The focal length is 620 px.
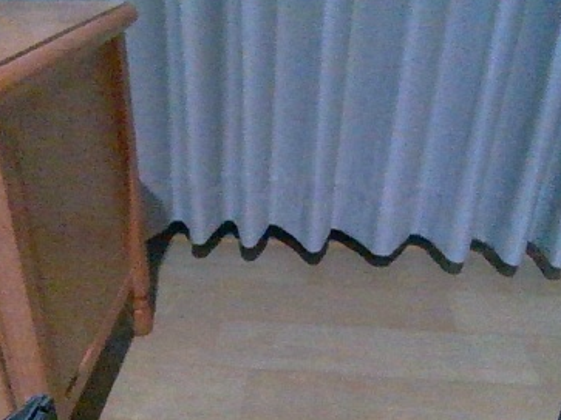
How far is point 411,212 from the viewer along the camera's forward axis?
110.0cm

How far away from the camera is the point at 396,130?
1.01 metres

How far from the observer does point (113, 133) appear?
802mm

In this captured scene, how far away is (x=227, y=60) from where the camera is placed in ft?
3.25

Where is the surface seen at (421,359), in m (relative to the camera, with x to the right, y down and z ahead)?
(0.221, 0.236, 0.960)

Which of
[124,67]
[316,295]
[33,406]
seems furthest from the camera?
[316,295]

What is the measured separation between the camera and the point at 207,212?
3.607 feet

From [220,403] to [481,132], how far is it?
23.03 inches

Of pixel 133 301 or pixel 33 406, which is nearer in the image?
pixel 33 406

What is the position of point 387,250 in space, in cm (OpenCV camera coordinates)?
(19.4, 7.6, 113.4)

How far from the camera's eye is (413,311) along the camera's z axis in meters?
1.07

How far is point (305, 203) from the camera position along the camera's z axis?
1092 millimetres

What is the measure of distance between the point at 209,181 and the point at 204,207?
0.159ft

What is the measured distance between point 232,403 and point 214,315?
224 mm

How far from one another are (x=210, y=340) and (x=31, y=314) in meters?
0.49

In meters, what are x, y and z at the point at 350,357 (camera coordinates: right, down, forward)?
(0.109, 0.232, 0.954)

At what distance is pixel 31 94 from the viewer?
0.51 m

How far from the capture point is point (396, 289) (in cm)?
114.0

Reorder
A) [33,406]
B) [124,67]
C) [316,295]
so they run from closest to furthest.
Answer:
[33,406]
[124,67]
[316,295]

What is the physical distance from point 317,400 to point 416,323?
266mm

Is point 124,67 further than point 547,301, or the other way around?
point 547,301

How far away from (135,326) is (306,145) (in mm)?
410

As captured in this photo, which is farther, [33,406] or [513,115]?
[513,115]
